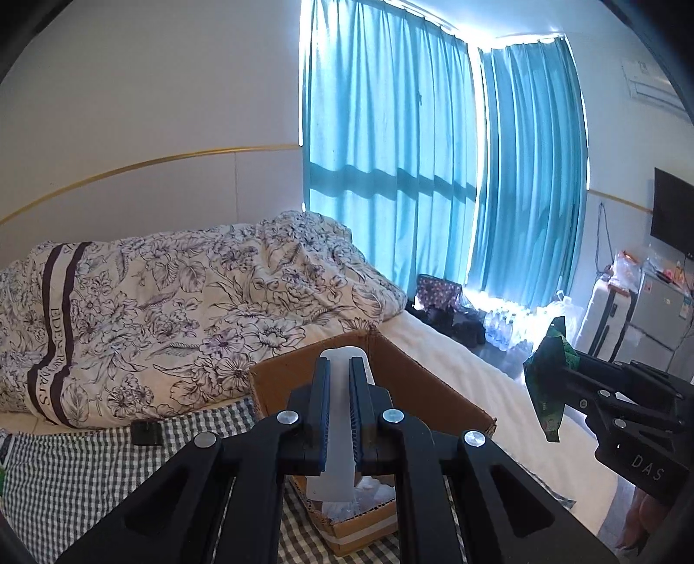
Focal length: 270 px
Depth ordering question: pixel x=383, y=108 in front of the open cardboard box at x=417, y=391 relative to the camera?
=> Nope
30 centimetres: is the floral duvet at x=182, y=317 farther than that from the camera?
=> Yep
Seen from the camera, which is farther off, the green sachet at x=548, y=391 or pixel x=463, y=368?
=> Pixel x=463, y=368
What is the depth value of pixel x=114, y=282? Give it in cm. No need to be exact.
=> 59 centimetres
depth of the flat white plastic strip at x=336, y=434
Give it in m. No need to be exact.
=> 0.11 metres
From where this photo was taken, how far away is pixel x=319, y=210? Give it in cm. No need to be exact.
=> 142 centimetres
